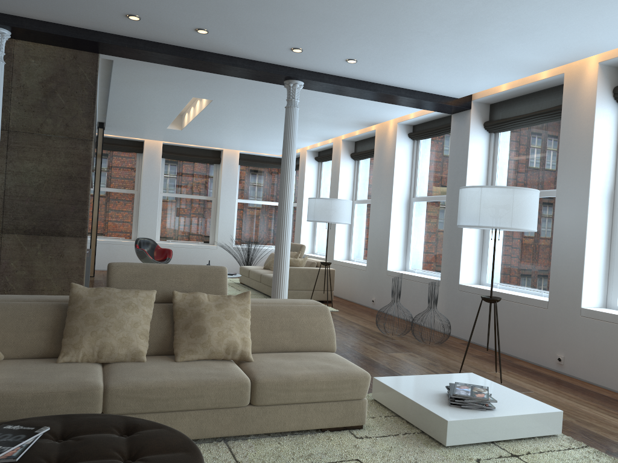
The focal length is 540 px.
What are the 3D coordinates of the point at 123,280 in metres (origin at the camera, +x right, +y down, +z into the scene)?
(-1.20, 0.31, 3.45)

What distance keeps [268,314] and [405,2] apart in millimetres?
2530

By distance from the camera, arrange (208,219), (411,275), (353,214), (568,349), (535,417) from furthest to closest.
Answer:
(208,219)
(353,214)
(411,275)
(568,349)
(535,417)

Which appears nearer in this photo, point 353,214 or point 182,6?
point 182,6

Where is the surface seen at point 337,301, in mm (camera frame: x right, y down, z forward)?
(496, 1231, 9454)

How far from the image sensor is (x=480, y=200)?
467 cm

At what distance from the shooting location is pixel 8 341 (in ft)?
10.0

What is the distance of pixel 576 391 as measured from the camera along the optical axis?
462 cm

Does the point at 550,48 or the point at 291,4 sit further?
the point at 550,48

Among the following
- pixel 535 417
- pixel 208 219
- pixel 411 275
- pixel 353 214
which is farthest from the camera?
pixel 208 219

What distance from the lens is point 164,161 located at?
12.7 m

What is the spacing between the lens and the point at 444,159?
783cm

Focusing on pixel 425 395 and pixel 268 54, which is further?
pixel 268 54

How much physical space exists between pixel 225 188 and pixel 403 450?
10444 mm

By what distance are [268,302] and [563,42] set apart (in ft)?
11.0

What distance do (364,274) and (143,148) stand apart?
6355mm

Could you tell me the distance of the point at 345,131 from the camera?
944 centimetres

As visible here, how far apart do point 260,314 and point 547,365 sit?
3.31 m

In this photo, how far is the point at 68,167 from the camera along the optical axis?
545cm

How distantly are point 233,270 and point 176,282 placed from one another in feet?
31.3

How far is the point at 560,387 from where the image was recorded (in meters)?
4.70

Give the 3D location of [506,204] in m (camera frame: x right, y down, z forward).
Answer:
(1.69, -0.23, 4.58)

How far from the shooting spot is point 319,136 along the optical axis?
33.2 ft
